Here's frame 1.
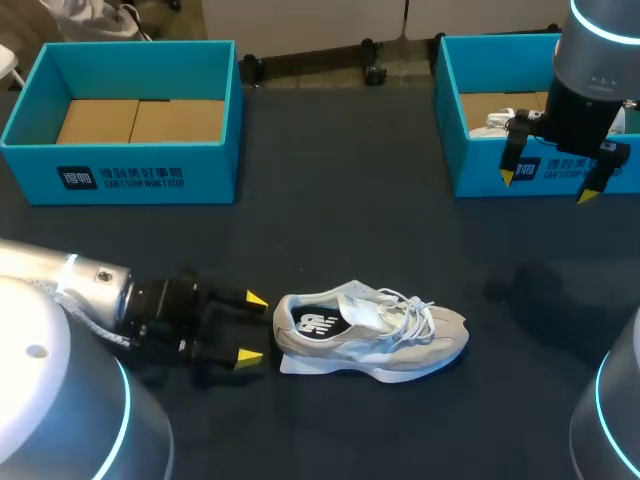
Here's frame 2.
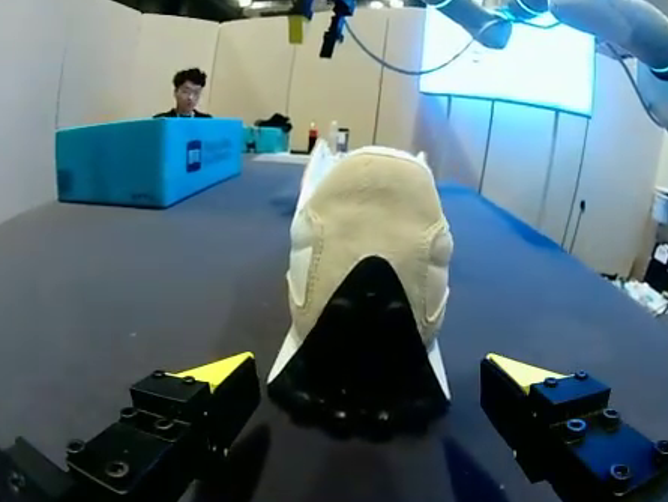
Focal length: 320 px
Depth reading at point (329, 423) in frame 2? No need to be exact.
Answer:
The range from the camera to point (329, 423) in frame 2 is 14 cm.
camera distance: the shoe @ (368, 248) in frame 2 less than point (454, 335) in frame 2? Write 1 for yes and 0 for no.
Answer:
1
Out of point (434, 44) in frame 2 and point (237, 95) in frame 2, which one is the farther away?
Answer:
Between point (434, 44) in frame 2 and point (237, 95) in frame 2, the more distant from the lens is point (237, 95) in frame 2.
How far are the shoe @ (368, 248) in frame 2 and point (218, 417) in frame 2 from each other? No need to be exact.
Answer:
The vector from the shoe @ (368, 248) in frame 2 to point (218, 417) in frame 2 has a length of 7 cm.
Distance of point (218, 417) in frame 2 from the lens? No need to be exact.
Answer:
The camera sees point (218, 417) in frame 2 at a depth of 8 cm.
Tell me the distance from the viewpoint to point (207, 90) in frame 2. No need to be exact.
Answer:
The camera is separated from point (207, 90) in frame 2 by 251 cm.
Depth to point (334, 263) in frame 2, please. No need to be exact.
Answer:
Point (334, 263) in frame 2 lies at roughly 11 cm from the camera.
